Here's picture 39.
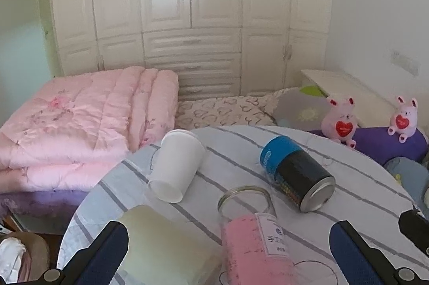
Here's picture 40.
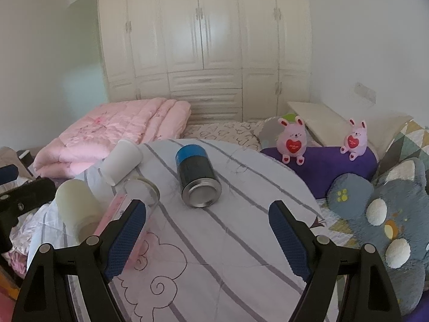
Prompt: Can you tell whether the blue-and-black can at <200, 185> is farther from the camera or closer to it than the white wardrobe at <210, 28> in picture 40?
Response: closer

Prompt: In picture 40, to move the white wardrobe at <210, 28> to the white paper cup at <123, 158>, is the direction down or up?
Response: down

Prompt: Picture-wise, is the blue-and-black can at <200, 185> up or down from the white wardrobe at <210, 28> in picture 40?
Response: down

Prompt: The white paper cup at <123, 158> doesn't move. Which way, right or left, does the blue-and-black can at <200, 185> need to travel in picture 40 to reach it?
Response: left

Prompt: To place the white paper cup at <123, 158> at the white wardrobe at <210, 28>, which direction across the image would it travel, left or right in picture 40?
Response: right

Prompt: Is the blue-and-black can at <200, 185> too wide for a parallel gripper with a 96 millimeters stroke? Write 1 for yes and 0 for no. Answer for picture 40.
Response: 0

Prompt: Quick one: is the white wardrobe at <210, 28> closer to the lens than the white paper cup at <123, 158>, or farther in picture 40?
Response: farther

